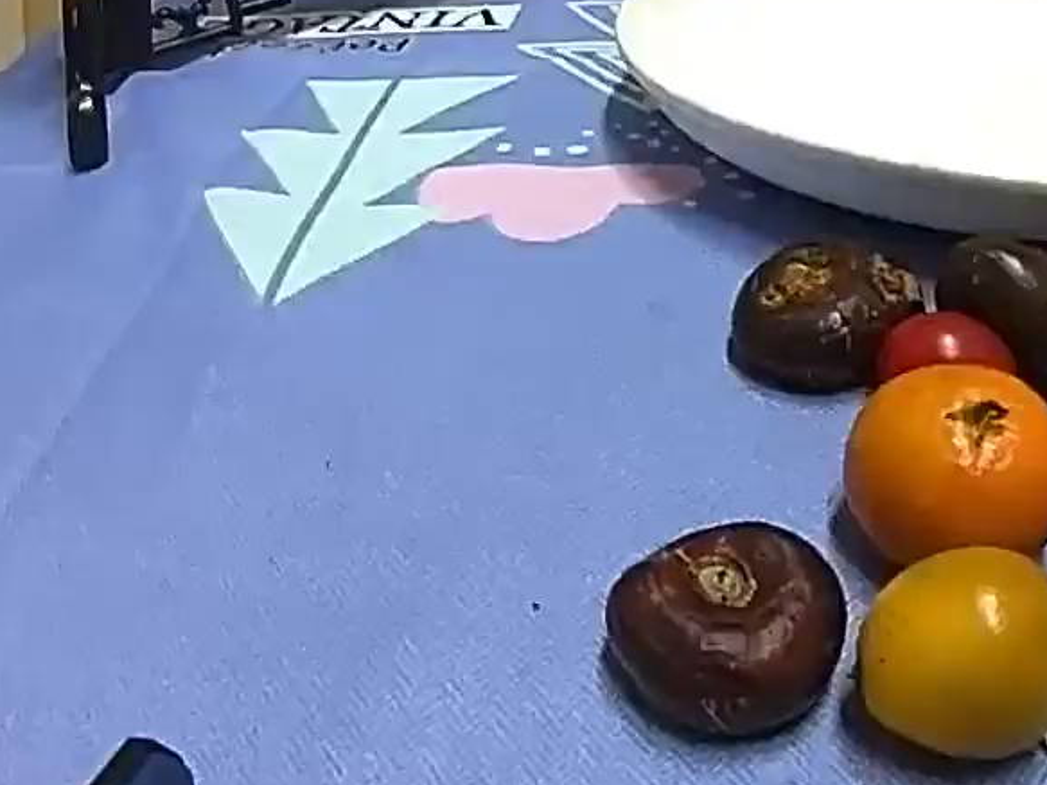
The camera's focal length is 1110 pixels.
Operator: Suppose the image is a map with north at the bottom. Is the brown chestnut at (1003, 282) north of the dark brown round fruit at (724, 622)?
Robot: no
Operator: After a horizontal flip of the picture, which one should I tell a viewer is the leftmost, the dark brown round fruit at (724, 622) or the brown chestnut at (1003, 282)?
Robot: the brown chestnut
Operator: Which direction, right or left, would a camera pan that heads toward the brown chestnut at (1003, 282)?
Robot: right
